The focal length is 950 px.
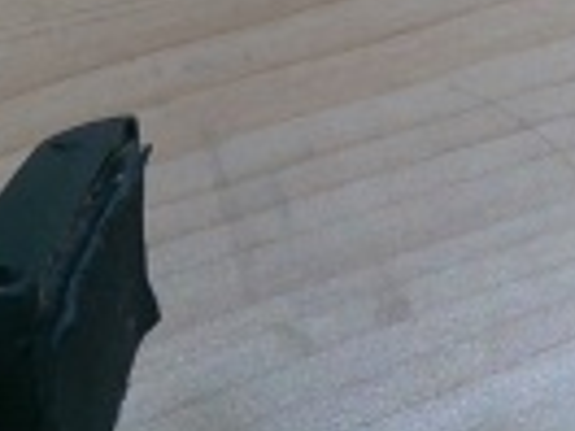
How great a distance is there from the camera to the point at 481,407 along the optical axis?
14.6 cm

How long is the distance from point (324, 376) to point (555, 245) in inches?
1.73

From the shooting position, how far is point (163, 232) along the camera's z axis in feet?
0.523

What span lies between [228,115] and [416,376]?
5.6cm

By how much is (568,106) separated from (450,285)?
41 mm

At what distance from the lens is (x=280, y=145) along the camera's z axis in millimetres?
166

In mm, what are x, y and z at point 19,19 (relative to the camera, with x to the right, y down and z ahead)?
(-51, -38, 179)

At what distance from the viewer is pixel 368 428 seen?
14.5cm

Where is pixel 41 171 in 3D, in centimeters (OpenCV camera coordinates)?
(-2.3, -0.4, 9.0)

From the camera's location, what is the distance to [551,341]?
150 mm

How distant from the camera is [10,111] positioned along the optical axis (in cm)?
17.1

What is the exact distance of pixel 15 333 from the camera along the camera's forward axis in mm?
72

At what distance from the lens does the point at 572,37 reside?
6.87 inches

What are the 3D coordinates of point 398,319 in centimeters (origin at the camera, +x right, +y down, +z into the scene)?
(1.8, 1.6, 15.2)

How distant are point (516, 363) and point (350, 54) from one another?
2.49 inches

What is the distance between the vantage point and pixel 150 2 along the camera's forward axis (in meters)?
0.180

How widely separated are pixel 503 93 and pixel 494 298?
0.129 ft
